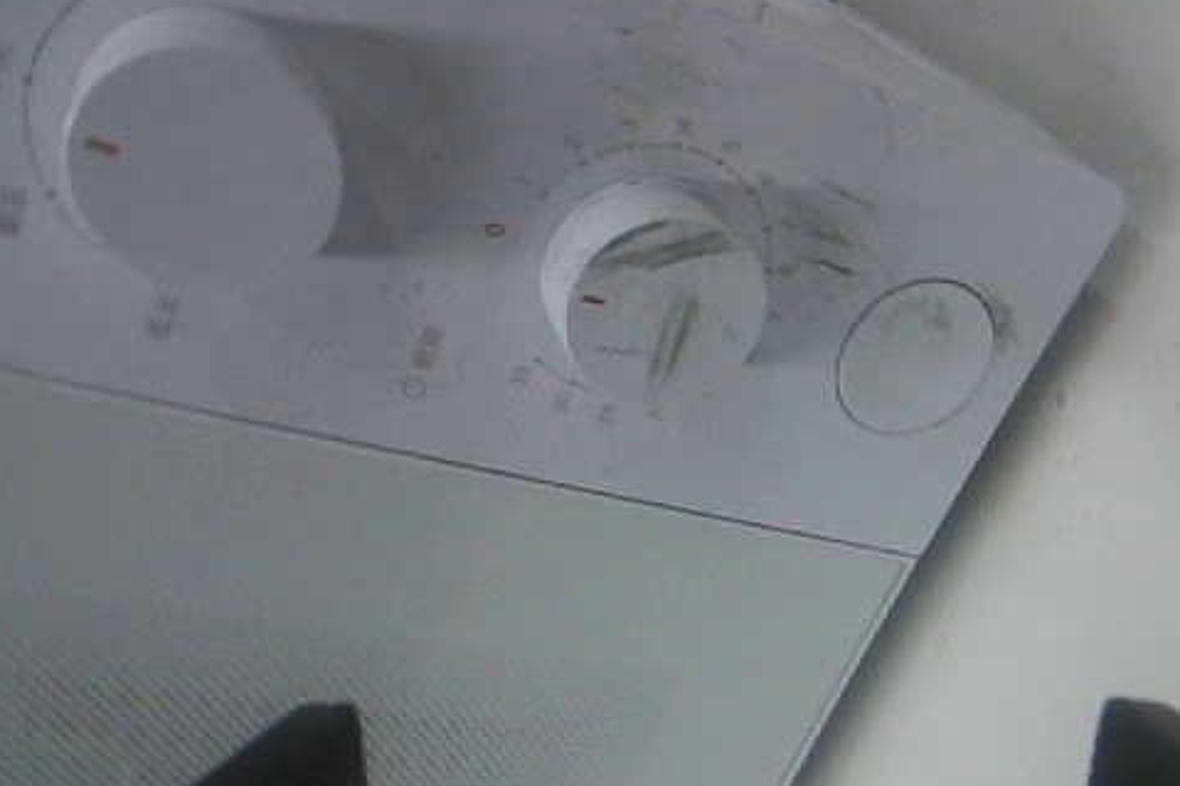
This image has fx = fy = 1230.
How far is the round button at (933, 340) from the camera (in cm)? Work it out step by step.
Real span ≈ 3.5 cm
Opposite edges: (855, 419), (979, 295)
Apparent span = √((979 - 855)² + (419 - 295)²) = 175 px
Distance from the camera = focal length · real span / apparent span = 1230 · 3.5 / 175 = 24.6 cm
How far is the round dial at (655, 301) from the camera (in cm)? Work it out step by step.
Real span ≈ 3.9 cm
Opposite edges: (567, 219), (733, 374)
Apparent span = √((733 - 567)² + (374 - 219)²) = 227 px
Distance from the camera = focal length · real span / apparent span = 1230 · 3.9 / 227 = 21.1 cm
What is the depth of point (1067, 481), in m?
0.27
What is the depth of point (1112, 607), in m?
0.25
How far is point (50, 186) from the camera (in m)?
0.18
